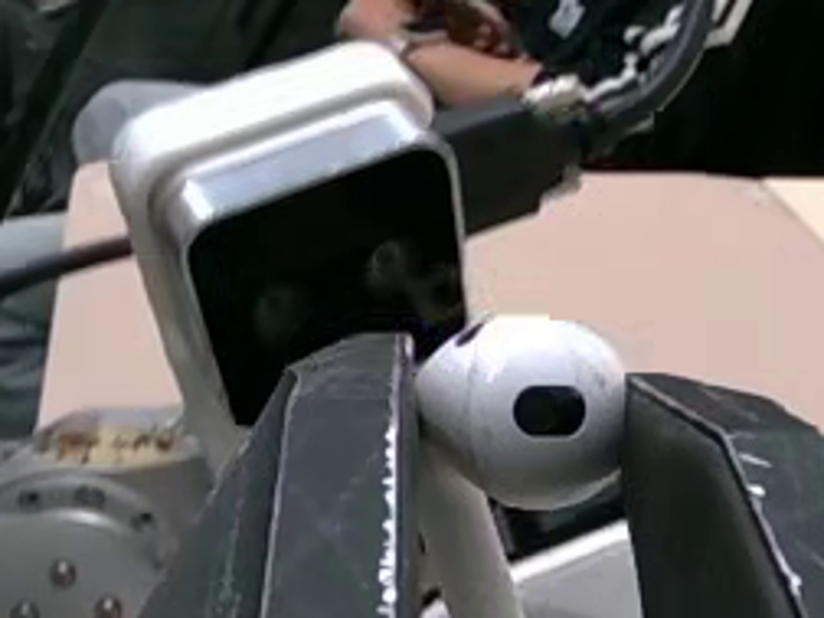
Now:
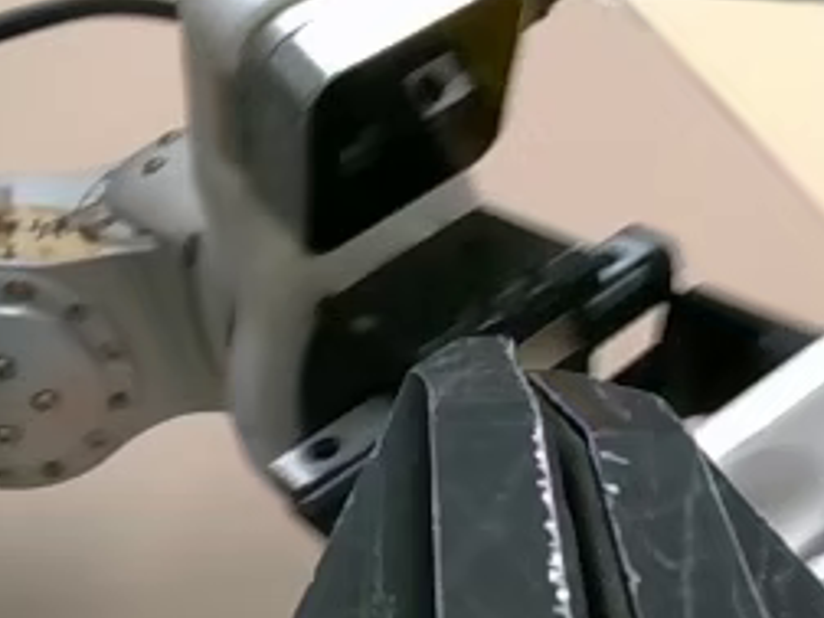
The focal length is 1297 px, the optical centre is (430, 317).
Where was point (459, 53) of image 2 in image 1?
moved
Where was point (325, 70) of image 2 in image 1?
moved
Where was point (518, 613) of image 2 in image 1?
on the gripper
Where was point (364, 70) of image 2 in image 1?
moved
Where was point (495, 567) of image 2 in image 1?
on the gripper
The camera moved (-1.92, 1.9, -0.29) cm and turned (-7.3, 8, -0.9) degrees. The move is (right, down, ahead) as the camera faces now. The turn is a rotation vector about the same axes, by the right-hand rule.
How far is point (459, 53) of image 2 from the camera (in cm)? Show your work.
Same point in image 1: it moved, so can't triangulate
Depth ≈ 18.3 cm
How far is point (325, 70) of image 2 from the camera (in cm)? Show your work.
Same point in image 1: it moved, so can't triangulate
Depth ≈ 16.8 cm
